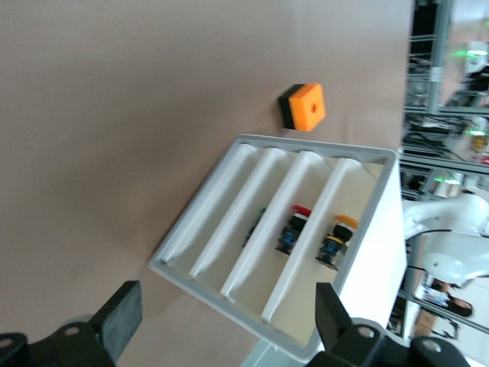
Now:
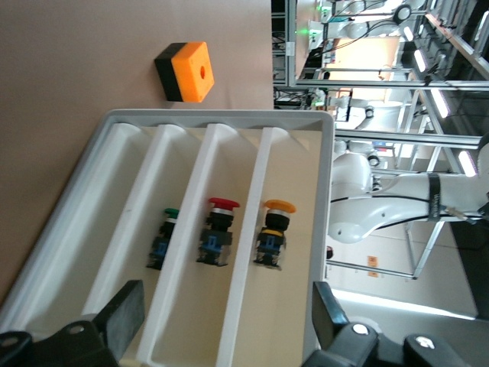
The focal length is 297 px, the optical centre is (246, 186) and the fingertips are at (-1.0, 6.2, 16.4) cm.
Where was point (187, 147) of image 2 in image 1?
[287, 166]
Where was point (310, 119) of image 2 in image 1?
[379, 155]
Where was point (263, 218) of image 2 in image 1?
[330, 227]
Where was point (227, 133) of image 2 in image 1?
[315, 159]
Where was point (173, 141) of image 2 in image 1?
[277, 160]
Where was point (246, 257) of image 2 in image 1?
[301, 251]
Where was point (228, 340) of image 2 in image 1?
[271, 304]
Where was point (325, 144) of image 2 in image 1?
[382, 177]
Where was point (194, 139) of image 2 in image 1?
[291, 160]
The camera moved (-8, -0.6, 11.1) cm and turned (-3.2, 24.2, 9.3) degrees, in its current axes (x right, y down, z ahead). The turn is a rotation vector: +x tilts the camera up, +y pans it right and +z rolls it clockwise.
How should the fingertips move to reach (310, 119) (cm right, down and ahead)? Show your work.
In image 1: (379, 155)
Lens distortion: small
Corrected for the turn = (379, 155) rotated by (3.2, -24.2, -9.3) degrees = (239, 132)
Disparity in x = 239 − 310 = -71 px
Pixels from centre = 239 − 246 = -7 px
Depth = (focal length × move right − pixels from centre × move ahead) ÷ disparity = (297 × (-8) − (-7) × 11.1) ÷ (-71) = (-2376 − (-77.7)) ÷ (-71) = -2298.3 ÷ (-71) = 32.4 cm
Right of the camera = (x − centre x) × depth ÷ focal length = (310 − 246) × 32.4 ÷ 297 = 7.0 cm
Down from the camera = (y − centre y) × depth ÷ focal length = (119 − 186) × 32.4 ÷ 297 = -7.3 cm
From the fingertips = (right, down, depth) − fingertips = (7.0, -7.3, 32.4) − (-1.0, 6.2, 16.4) = (8.0, -13.5, 16.0) cm
Between the fingers? no
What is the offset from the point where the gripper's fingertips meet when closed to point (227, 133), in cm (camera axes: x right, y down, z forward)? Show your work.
In image 1: (315, 159)
Lens distortion: small
Corrected for the turn = (315, 159) rotated by (3.2, -24.2, -9.3) degrees = (181, 142)
Disparity in x = 181 − 227 = -46 px
Pixels from centre = 181 − 246 = -65 px
Depth = (focal length × move right − pixels from centre × move ahead) ÷ disparity = (297 × (-8) − (-65) × 11.1) ÷ (-46) = (-2376 − (-721.5)) ÷ (-46) = -1654.5 ÷ (-46) = 36.0 cm
Right of the camera = (x − centre x) × depth ÷ focal length = (227 − 246) × 36.0 ÷ 297 = -2.3 cm
Down from the camera = (y − centre y) × depth ÷ focal length = (133 − 186) × 36.0 ÷ 297 = -6.4 cm
From the fingertips = (right, down, depth) − fingertips = (-2.3, -6.4, 36.0) − (-1.0, 6.2, 16.4) = (-1.3, -12.6, 19.6) cm
Between the fingers? no
